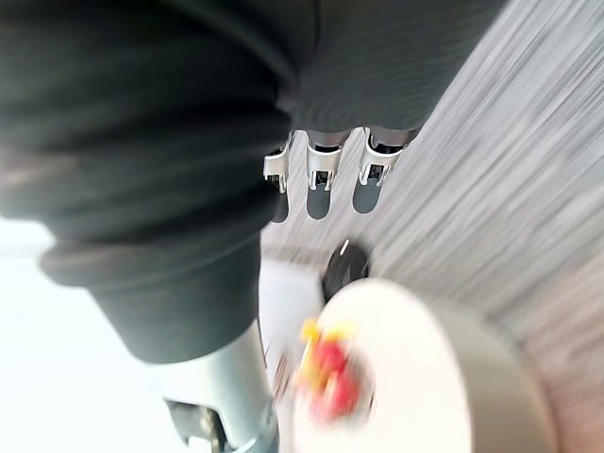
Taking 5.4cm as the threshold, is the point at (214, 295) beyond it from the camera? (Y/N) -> Y.
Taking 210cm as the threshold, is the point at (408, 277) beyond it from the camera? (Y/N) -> N.
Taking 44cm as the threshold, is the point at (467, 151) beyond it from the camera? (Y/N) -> Y.
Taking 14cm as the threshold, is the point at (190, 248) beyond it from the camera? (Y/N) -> N.
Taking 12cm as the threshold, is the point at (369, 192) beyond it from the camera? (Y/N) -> Y.
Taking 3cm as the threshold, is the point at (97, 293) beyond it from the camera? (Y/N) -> Y.
